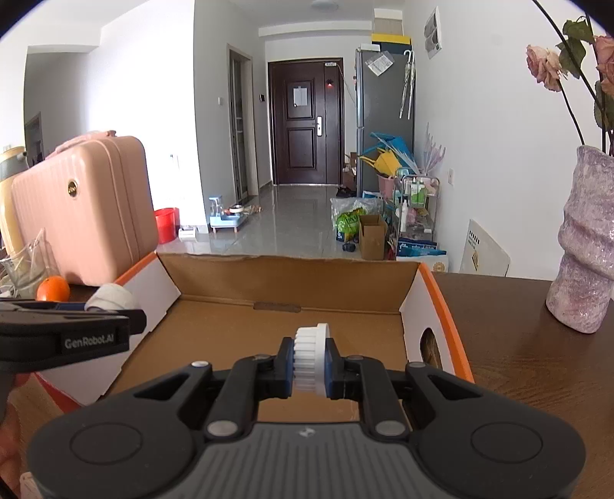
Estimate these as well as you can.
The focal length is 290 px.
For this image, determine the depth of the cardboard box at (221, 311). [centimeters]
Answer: 34.0
